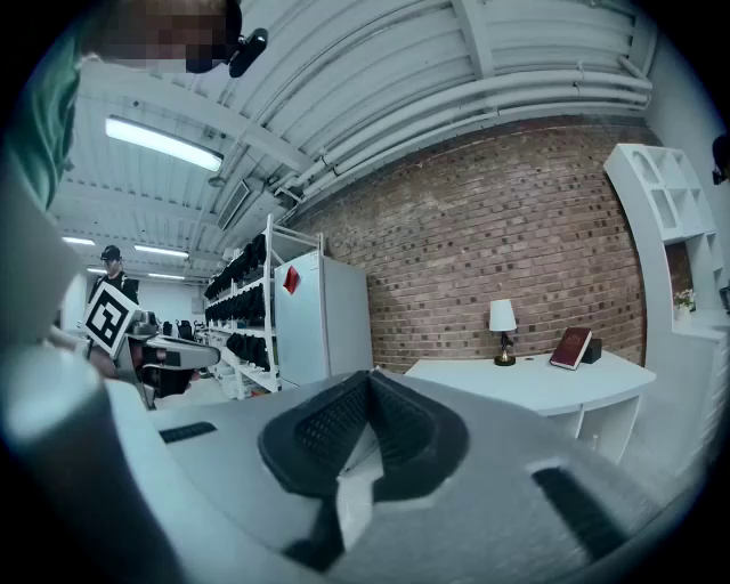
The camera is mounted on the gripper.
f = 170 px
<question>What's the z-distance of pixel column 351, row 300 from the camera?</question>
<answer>4.0 ft</answer>
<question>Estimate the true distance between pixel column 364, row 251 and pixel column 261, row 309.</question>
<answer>3.2 ft</answer>
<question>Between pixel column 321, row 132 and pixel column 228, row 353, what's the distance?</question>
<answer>9.0 ft</answer>
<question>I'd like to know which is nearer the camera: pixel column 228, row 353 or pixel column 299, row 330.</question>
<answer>Pixel column 299, row 330</answer>
